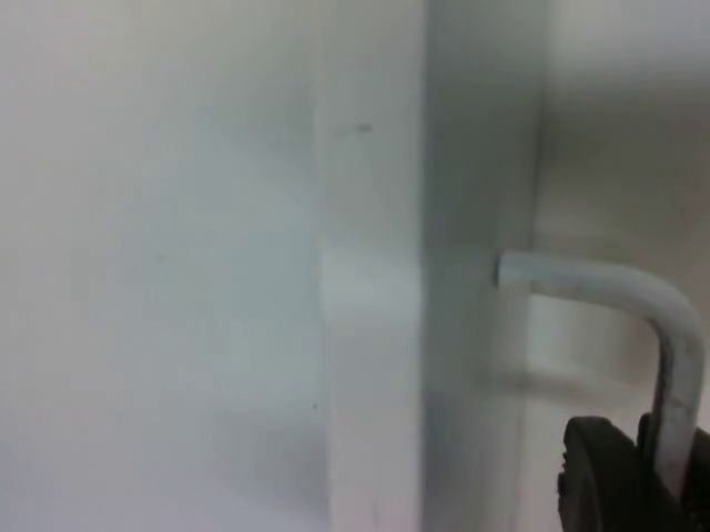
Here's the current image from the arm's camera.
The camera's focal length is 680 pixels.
How far back from the lens is the spot at pixel x=255, y=403 (cm)? Just the number. 17.9
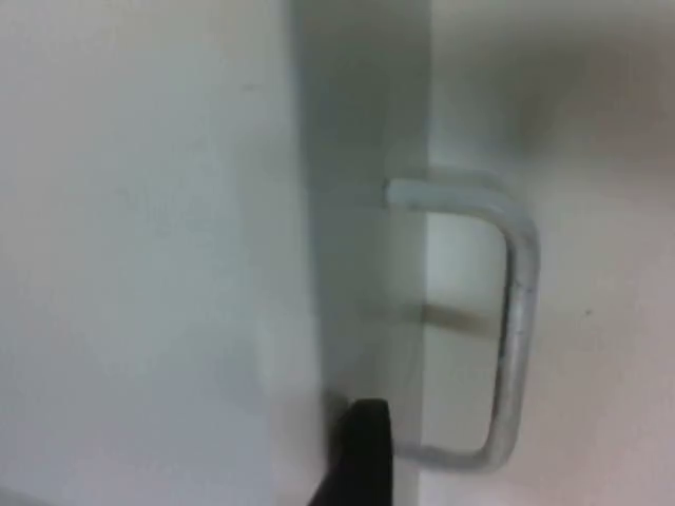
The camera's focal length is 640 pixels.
How far back from the lens is the spot at pixel x=487, y=99 (cm)? Just the number. 14.5
